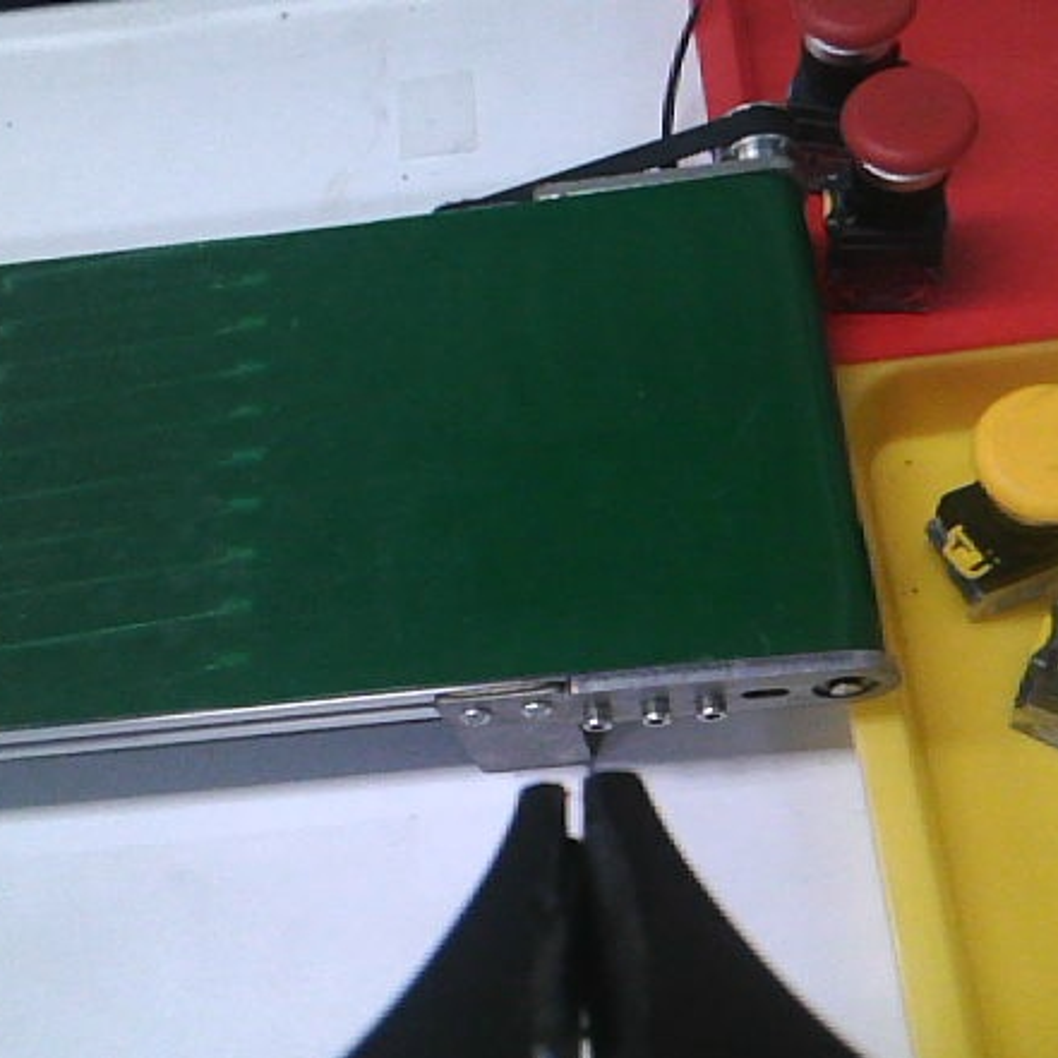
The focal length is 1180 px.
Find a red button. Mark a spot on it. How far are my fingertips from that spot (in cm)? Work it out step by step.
Where the fingertips would meet: pixel (600, 872), depth ≈ 11.7 cm
Red button: pixel (910, 118), depth ≈ 33.4 cm
Ahead = object depth - fingertip depth = 33.4 - 11.7 = 21.7 cm
Right of the fingertips ≈ 9.3 cm
Down from the fingertips ≈ -15.3 cm
Total distance = √(ahead² + right² + down²) = √(21.7² + 9.3² + (-15.3)²) = 28.1 cm
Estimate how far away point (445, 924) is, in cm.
33.8
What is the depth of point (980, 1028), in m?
0.308
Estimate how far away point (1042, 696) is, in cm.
31.1
